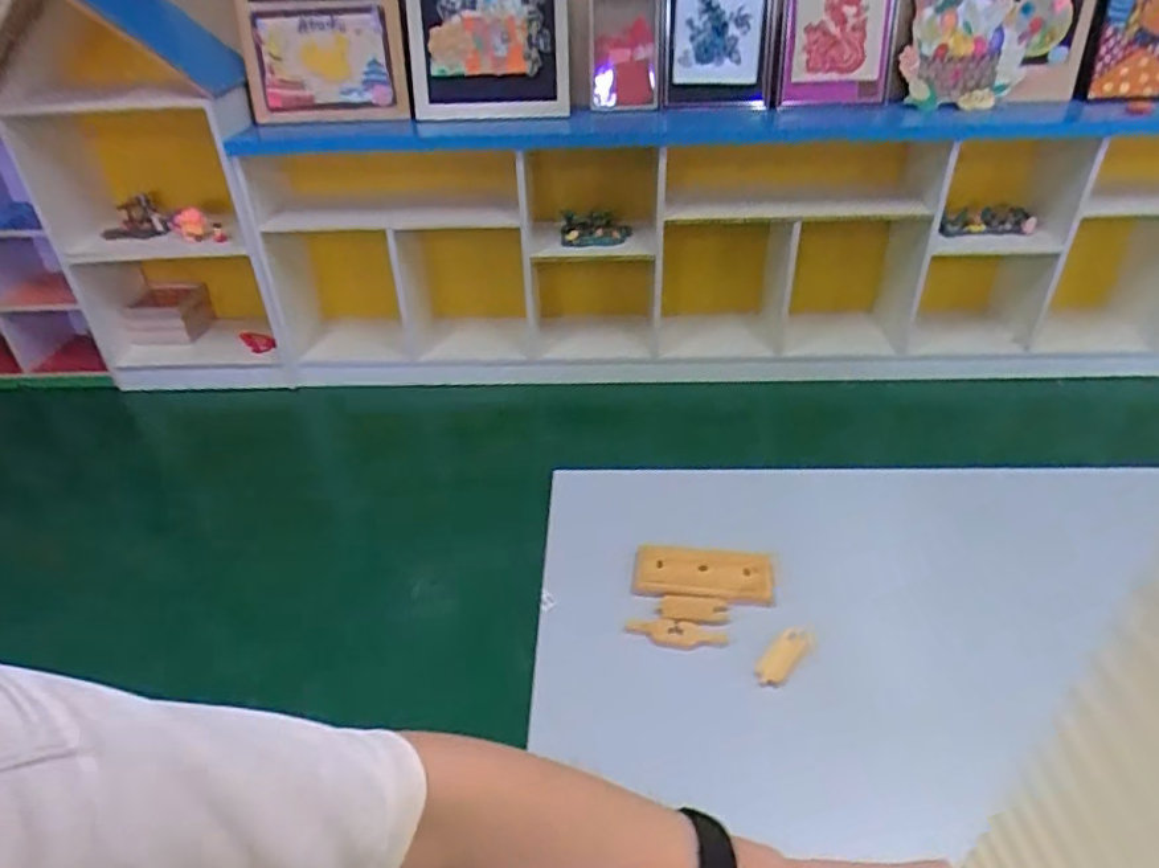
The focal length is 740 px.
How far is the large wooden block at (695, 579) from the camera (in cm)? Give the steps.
Edges: (633, 569), (774, 579)
Real size ≈ 13.7 cm
Apparent size = sqrt((774 - 633)^2 + (579 - 569)^2) = 141 px
Distance = focal length * real size / apparent size = 740 * 13.7 / 141 = 71.9 cm
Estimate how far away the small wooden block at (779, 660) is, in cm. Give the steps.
Edges: (804, 629), (760, 684)
Real size ≈ 6.1 cm
Apparent size = sqrt((804 - 760)^2 + (684 - 629)^2) = 70 px
Distance = focal length * real size / apparent size = 740 * 6.1 / 70 = 64.5 cm
